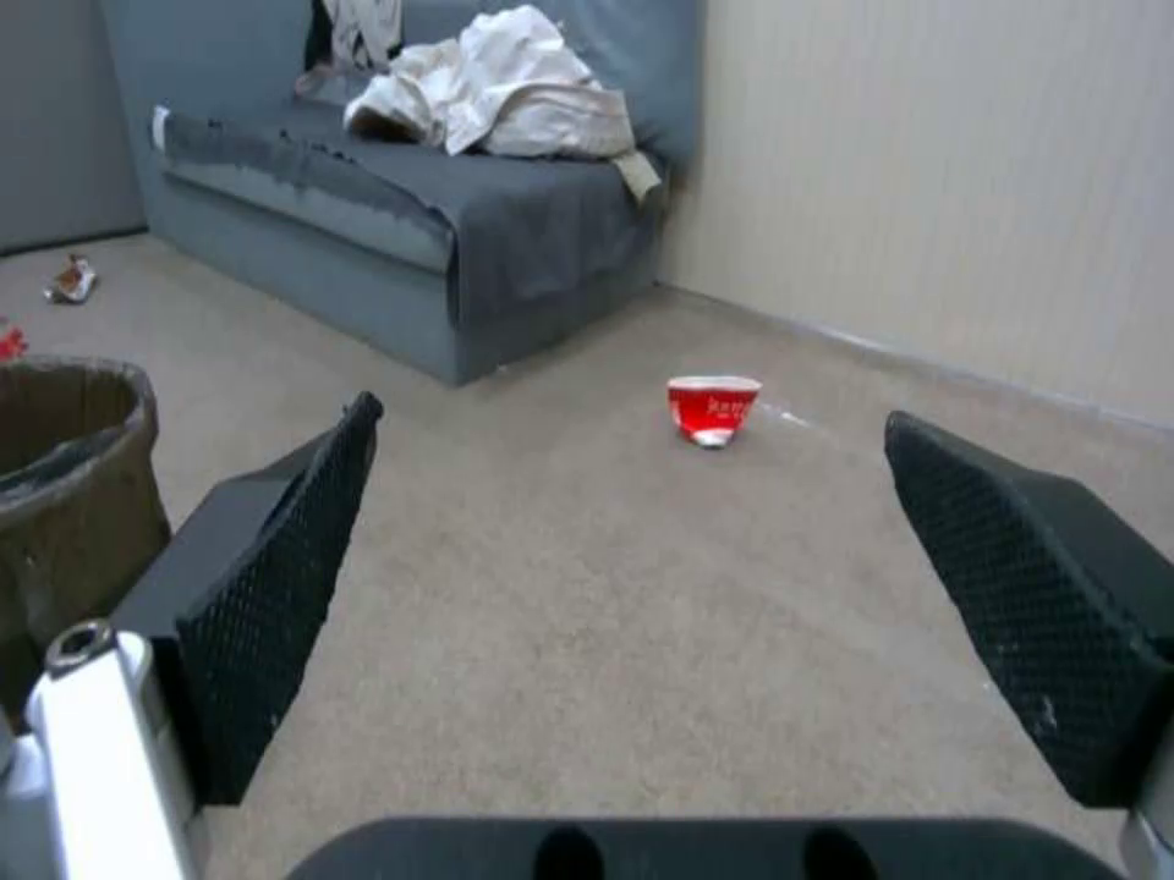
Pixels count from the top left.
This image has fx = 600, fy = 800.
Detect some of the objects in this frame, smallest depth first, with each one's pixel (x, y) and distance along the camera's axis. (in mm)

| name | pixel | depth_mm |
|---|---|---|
| brown trash bin | [82, 512] | 418 |
| gray sofa | [457, 269] | 1001 |
| red paper cup | [708, 411] | 1006 |
| gray blanket | [525, 231] | 1110 |
| white cloth | [510, 83] | 1235 |
| crumpled wrapper | [77, 281] | 1449 |

